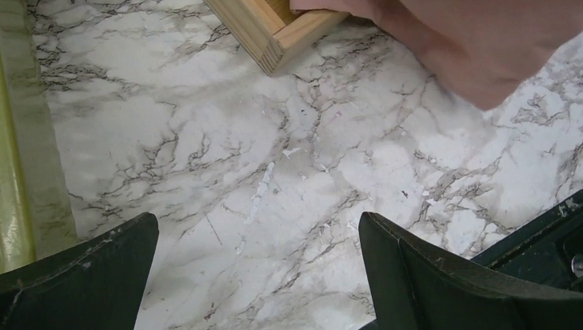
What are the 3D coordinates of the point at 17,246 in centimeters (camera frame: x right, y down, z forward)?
(-8.9, 2.6, 10.7)

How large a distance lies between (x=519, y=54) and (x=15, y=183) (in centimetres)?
33.9

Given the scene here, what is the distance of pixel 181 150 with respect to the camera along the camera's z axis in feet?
0.968

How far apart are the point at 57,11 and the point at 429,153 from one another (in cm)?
37.7

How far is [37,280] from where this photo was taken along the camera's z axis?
7.3 cm

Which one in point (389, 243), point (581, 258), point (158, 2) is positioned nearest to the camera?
point (389, 243)

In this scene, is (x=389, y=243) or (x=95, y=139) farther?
(x=95, y=139)

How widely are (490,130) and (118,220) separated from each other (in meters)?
0.409

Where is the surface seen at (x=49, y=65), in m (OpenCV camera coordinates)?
(-0.198, -0.081, 0.273)

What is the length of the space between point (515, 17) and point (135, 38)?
30.4 centimetres

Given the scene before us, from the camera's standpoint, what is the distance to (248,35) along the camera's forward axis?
12.33 inches

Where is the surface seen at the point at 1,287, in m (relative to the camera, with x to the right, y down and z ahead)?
(-0.060, 0.025, 0.067)

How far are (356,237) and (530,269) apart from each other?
0.728 ft

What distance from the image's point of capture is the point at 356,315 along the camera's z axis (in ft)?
1.041

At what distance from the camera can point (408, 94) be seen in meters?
0.387

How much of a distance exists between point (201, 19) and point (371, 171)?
0.220 m

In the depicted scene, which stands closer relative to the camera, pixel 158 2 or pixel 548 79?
pixel 158 2

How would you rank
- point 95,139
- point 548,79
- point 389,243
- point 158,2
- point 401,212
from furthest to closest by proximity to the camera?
point 548,79
point 401,212
point 158,2
point 95,139
point 389,243

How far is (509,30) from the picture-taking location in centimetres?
27.2

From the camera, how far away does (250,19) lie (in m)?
0.293

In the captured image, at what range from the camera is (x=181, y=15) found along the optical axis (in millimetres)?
319

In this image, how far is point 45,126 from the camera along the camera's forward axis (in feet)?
0.834

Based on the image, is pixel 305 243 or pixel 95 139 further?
pixel 305 243
